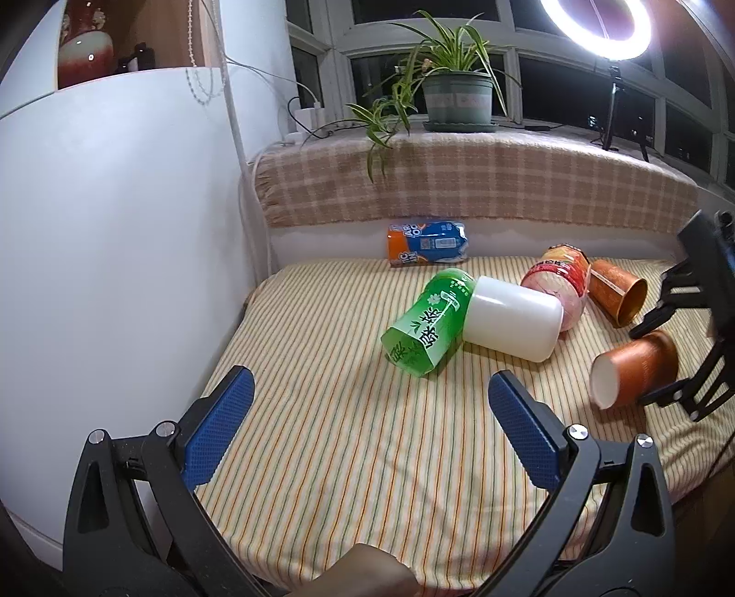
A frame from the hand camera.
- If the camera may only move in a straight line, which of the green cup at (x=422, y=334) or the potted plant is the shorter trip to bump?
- the green cup
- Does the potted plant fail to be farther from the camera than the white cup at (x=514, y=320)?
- no
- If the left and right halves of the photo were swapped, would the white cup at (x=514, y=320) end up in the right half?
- no
